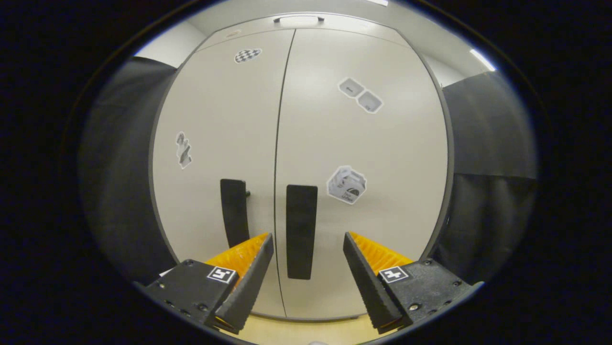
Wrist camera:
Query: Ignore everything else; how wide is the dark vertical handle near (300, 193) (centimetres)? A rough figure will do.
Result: 3 centimetres
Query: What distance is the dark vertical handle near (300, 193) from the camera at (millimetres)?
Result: 156 millimetres
